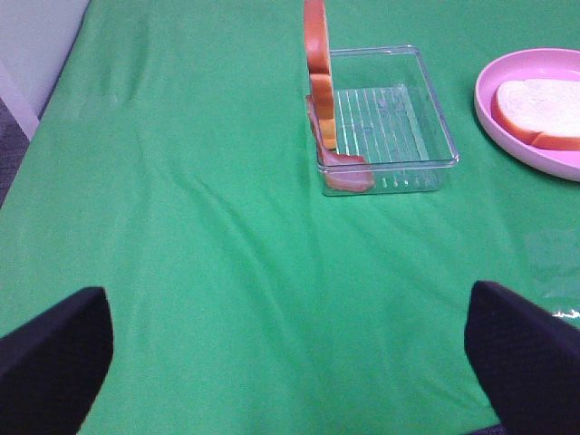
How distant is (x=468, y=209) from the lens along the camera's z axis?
0.44m

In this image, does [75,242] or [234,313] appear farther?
[75,242]

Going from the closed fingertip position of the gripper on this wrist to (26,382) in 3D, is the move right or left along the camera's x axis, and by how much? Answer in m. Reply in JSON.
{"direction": "left", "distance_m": 0.049}

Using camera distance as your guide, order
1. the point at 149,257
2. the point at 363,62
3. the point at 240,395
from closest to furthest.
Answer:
the point at 240,395
the point at 149,257
the point at 363,62

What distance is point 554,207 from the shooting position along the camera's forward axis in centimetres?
43.8

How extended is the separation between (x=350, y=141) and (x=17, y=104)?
40.3 cm

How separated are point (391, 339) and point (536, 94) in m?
0.33

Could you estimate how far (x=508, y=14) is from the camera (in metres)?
0.66

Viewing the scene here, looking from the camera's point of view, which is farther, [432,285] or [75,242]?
[75,242]

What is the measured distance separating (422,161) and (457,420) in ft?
0.71

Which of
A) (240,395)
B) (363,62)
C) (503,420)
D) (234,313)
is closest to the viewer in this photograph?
(503,420)

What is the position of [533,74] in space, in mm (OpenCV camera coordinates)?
(299, -150, 550)

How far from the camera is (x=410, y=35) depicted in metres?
0.63

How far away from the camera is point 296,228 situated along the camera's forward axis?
0.43 metres

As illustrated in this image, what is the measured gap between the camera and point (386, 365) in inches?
13.76

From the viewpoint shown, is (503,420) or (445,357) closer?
(503,420)

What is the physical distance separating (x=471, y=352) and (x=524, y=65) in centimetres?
53.5

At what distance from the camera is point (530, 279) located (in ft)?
1.28

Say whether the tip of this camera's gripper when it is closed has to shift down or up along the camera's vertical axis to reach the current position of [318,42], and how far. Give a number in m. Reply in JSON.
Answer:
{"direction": "up", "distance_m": 0.174}

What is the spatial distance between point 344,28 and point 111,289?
47.7 cm

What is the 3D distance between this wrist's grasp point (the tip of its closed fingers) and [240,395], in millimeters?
251

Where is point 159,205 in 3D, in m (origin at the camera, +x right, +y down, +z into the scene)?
(-0.132, 0.008, 0.457)

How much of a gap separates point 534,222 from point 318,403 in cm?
26.5

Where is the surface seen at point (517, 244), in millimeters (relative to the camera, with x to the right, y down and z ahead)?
(210, 43, 414)

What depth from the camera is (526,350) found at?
0.313 feet

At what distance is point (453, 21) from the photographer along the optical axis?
65.1 cm

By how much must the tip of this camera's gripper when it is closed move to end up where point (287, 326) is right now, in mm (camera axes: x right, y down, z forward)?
(0, 75, 251)
